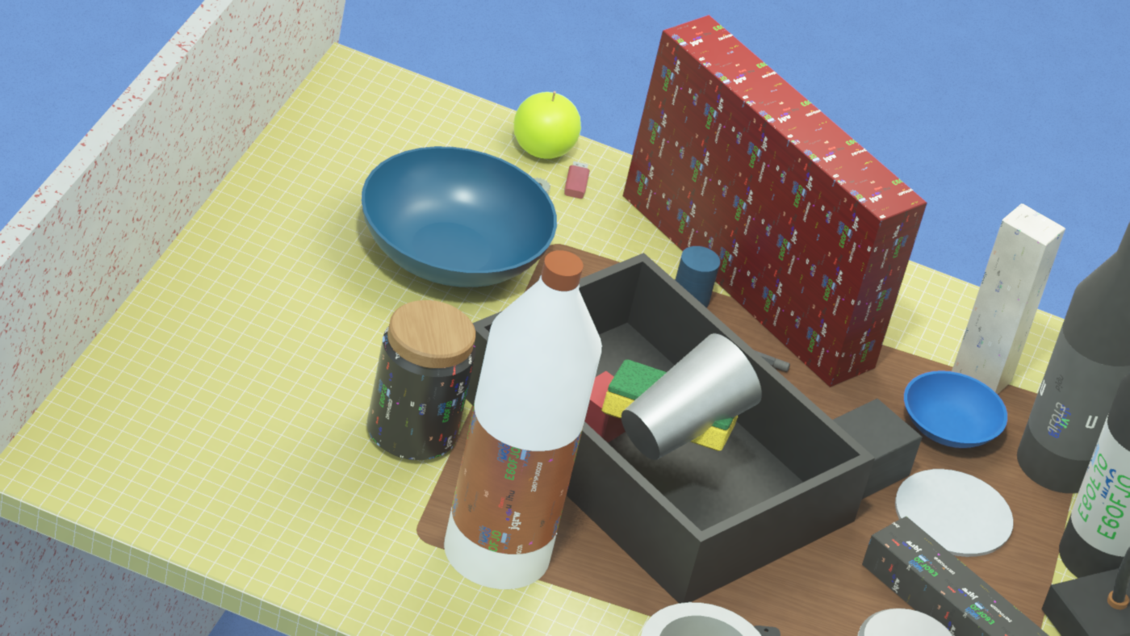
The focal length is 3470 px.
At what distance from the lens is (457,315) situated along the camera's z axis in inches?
113.39

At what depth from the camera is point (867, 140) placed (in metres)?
4.647

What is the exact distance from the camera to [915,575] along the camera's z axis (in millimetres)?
2869

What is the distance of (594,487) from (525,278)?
305 millimetres

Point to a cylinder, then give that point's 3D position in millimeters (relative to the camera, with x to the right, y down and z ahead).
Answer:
[698,272], at (119, -41, 3098)

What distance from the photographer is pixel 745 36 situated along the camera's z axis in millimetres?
4780

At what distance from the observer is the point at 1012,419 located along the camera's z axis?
3.095m

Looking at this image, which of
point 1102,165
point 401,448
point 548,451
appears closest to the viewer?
point 548,451

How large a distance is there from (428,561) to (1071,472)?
1.923 feet

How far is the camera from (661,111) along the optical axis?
124.10 inches

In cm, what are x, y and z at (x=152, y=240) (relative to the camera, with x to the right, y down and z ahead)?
(-35.8, -6.8, 301.3)

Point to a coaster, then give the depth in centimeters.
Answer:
(956, 511), 298.2 centimeters

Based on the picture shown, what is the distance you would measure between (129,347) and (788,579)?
1.949 ft

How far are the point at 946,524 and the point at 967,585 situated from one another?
0.111 metres

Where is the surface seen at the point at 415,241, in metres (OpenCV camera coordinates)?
(-0.135, -0.069, 3.128)

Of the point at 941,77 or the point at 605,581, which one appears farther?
the point at 941,77

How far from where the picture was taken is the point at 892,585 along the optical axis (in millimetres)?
2895

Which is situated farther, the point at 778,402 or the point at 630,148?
the point at 630,148

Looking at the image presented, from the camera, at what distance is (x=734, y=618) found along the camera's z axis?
2771mm
